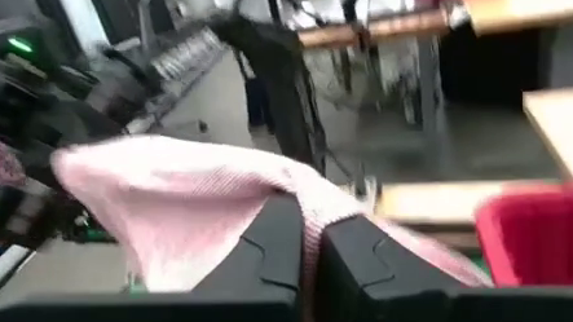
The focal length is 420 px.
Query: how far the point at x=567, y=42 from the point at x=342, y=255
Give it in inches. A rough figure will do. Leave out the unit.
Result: 78
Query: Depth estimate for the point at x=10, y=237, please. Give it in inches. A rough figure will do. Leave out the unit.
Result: 14
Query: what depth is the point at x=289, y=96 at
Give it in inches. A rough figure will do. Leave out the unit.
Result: 24
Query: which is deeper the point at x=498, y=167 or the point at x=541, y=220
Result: point at x=498, y=167
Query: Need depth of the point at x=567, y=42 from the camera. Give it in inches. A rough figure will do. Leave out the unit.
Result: 66
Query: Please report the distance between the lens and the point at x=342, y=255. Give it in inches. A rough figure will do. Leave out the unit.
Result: 3
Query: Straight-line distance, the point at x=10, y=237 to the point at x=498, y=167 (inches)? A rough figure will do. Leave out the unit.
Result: 87
